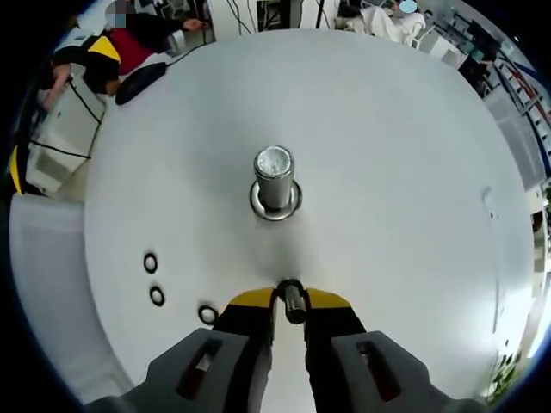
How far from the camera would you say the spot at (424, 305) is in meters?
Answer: 0.121 meters
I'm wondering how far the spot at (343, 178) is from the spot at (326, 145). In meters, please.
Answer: 0.035 meters
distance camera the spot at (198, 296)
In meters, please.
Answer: 0.124 meters
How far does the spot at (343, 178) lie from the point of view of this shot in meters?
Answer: 0.150 meters
